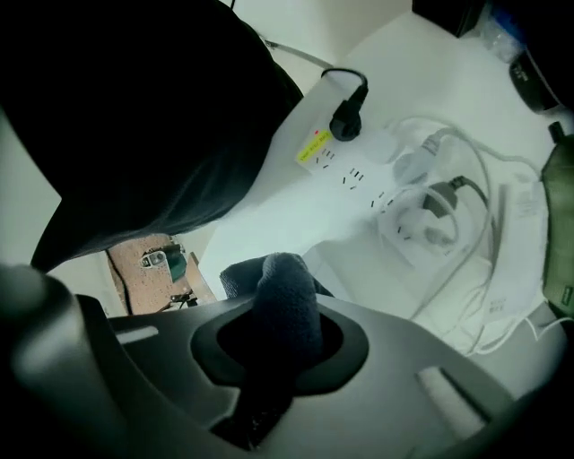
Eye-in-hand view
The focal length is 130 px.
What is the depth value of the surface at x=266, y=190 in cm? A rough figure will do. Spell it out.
twenty-six centimetres
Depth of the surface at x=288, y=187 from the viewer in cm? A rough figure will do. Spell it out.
twenty-four centimetres
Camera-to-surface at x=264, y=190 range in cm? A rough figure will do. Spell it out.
twenty-seven centimetres
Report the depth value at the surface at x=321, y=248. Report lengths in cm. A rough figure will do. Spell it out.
twenty-two centimetres
